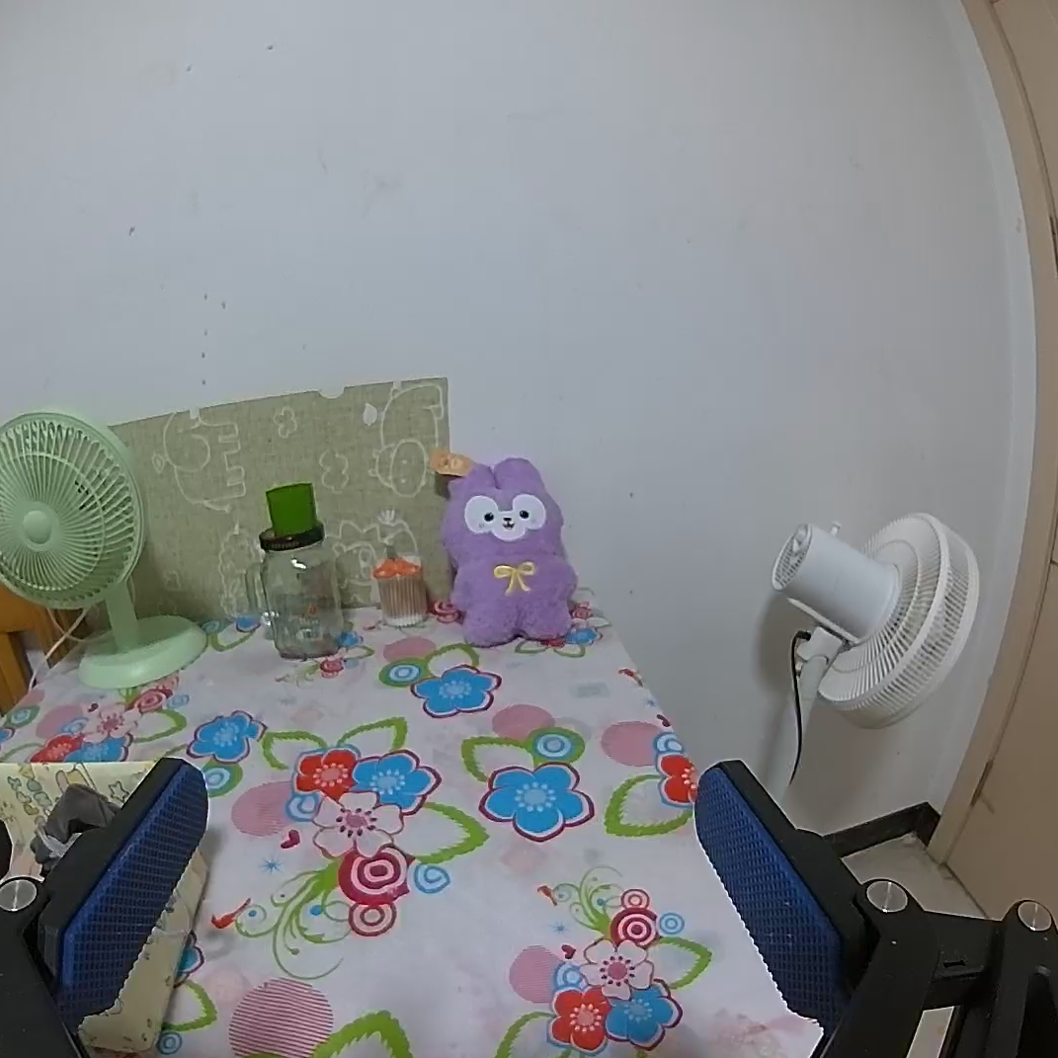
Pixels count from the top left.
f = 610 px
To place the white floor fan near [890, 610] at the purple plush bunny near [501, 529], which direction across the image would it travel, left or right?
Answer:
Left
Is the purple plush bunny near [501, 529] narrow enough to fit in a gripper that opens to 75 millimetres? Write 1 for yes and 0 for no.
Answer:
0
